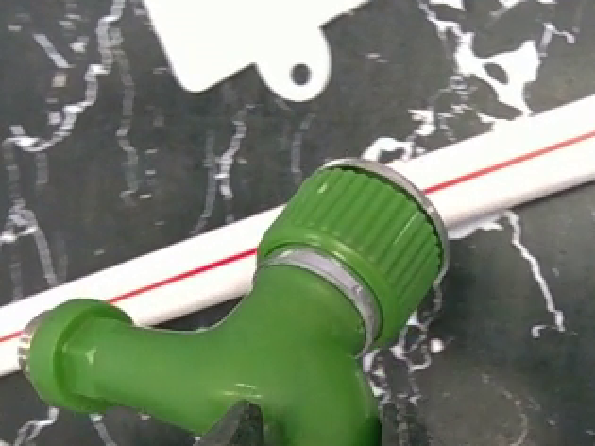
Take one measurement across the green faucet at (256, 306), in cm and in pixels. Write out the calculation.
Actual size ≈ 6.6 cm
Edges: (195, 431), (326, 164)
Size in pixels = √((326 - 195)² + (431 - 164)²) = 297 px
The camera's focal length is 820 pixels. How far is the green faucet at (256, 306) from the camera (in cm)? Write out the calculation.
Distance = focal length · actual size / size in pixels = 820 · 6.6 / 297 = 18.2 cm
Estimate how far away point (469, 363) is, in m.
0.29
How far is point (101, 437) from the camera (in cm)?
32.6
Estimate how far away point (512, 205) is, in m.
0.26
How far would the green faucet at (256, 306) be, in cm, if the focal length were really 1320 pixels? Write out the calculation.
Distance = focal length · actual size / size in pixels = 1320 · 6.6 / 297 = 29.3 cm
